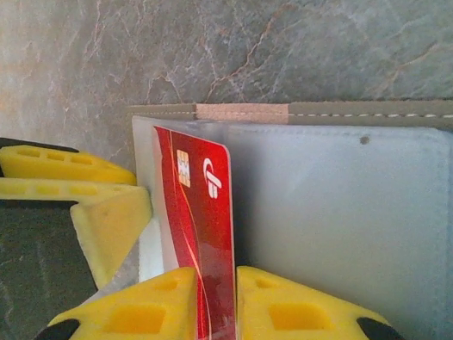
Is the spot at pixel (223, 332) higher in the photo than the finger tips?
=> No.
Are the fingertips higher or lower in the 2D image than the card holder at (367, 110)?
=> Lower.
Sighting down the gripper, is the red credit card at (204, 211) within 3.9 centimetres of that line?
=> Yes.
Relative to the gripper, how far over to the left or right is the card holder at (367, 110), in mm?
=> Right by 33 millimetres.
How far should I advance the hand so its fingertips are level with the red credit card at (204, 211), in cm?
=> 1.2 centimetres.
